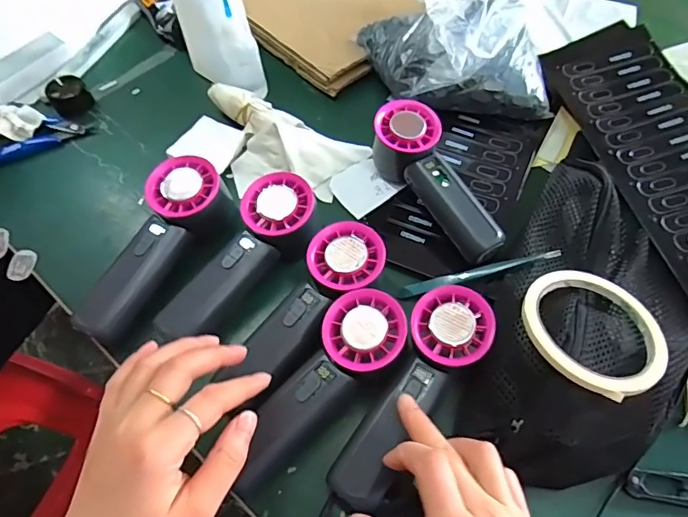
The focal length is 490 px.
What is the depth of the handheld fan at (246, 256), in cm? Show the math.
Endpoints: (295, 173), (176, 338)
Actual span ≈ 16.2 cm
Span in the image = √((295 - 176)² + (338 - 173)²) = 203 px
Depth = focal length × actual span / span in the image = 490 × 16.2 / 203 = 39.1 cm
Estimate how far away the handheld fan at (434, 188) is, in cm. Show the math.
Endpoints: (388, 101), (479, 263)
Actual span ≈ 16.2 cm
Span in the image = √((479 - 388)² + (263 - 101)²) = 186 px
Depth = focal length × actual span / span in the image = 490 × 16.2 / 186 = 42.7 cm
